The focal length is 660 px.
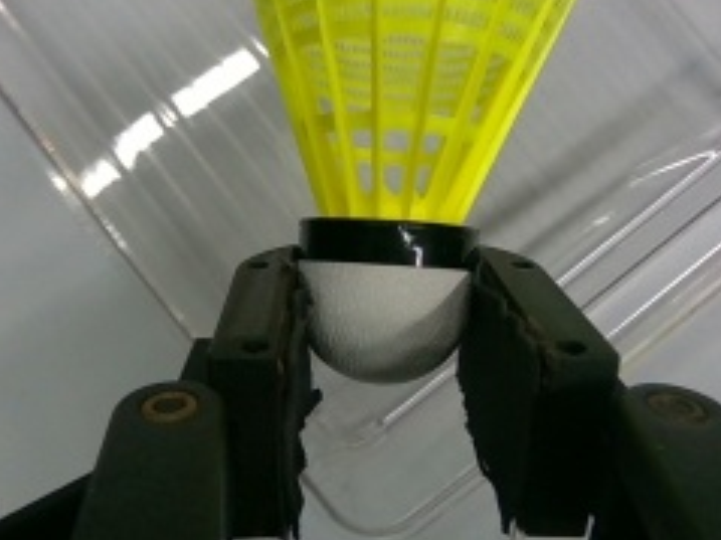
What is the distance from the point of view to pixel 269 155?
0.601 feet

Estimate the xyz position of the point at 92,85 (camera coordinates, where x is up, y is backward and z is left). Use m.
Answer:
(0.052, -0.181, 0.076)

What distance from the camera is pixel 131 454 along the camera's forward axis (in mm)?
63

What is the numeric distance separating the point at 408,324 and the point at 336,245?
0.016 meters

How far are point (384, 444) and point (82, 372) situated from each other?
86 millimetres

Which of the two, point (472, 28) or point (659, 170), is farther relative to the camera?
point (659, 170)

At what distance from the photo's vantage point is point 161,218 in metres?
0.180

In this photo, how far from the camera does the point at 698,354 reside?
0.190 metres

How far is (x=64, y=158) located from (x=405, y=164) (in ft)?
0.409

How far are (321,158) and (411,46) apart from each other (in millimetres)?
20

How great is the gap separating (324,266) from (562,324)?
0.034 metres

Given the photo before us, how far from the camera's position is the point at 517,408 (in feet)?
0.267

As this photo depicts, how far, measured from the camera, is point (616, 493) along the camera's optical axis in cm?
7.3

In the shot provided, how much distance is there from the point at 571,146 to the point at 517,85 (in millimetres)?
105

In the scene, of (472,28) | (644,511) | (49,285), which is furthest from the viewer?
(49,285)

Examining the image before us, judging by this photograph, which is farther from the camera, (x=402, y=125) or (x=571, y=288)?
(x=571, y=288)

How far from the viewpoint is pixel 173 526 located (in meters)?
0.055

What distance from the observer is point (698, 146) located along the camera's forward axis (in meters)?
0.193

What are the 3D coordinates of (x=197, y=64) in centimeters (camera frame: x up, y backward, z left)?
(5.8, -18.3, 4.6)

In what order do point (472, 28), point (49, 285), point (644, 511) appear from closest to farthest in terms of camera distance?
point (644, 511) → point (472, 28) → point (49, 285)

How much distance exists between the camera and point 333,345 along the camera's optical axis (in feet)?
0.325

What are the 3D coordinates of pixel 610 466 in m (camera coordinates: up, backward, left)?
(-0.022, -0.075, -0.028)

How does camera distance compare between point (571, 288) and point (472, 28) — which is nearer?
point (472, 28)
